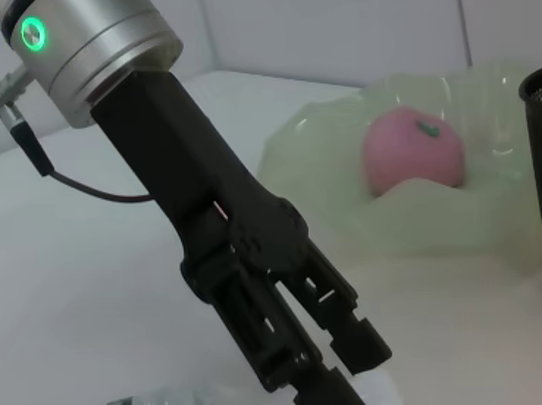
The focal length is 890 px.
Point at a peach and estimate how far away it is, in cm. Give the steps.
Location: (414, 150)
Edges: (363, 154), (462, 142)
Apparent span = sqrt((462 - 363)^2 + (154 - 142)^2) = 100 px
True span: about 6.1 cm
Distance = focal length * true span / apparent span = 890 * 6.1 / 100 = 54.3 cm
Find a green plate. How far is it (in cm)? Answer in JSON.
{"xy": [316, 165], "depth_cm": 59.3}
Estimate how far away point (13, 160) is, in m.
0.93
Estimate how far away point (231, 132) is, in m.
0.83
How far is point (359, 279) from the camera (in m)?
0.49
